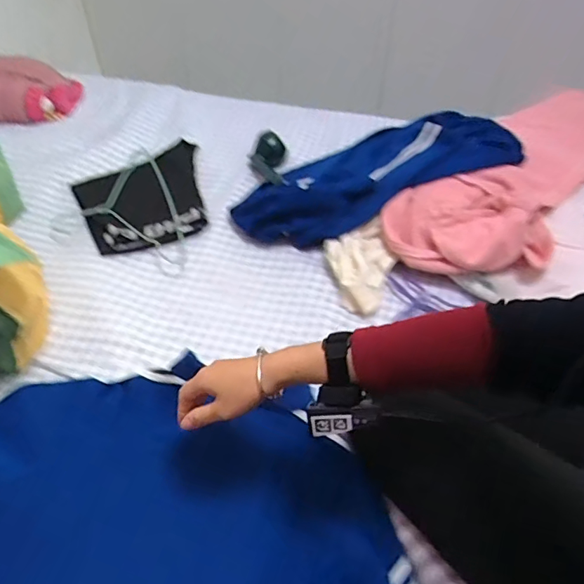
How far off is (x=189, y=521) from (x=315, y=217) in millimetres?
532

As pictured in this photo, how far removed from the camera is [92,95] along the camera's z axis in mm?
1221

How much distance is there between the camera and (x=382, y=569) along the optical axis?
1.809 feet

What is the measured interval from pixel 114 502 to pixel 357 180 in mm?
634

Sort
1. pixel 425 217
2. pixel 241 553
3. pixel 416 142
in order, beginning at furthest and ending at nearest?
pixel 416 142 → pixel 425 217 → pixel 241 553

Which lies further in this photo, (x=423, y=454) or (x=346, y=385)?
(x=423, y=454)

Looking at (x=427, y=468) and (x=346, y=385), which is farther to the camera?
(x=427, y=468)

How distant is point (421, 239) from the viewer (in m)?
0.84

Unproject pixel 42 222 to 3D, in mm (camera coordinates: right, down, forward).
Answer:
(-469, -131, 940)

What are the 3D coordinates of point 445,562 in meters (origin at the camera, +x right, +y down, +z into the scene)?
(0.165, 0.292, 0.539)

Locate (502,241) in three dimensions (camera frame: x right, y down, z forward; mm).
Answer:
(333, -81, 794)

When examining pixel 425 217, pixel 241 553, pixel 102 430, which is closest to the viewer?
pixel 241 553

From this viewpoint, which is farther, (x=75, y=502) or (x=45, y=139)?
(x=45, y=139)

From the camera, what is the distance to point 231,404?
500 mm

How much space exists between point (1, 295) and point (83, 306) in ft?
0.61

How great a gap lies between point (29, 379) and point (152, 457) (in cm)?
23.7

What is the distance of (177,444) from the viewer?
0.63m

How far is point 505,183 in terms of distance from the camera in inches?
34.38

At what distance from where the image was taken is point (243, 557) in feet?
1.83

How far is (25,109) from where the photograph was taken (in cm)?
112.4

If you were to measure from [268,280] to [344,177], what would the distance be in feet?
0.76

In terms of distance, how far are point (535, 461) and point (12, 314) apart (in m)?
0.65

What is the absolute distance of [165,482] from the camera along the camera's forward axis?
1.968ft
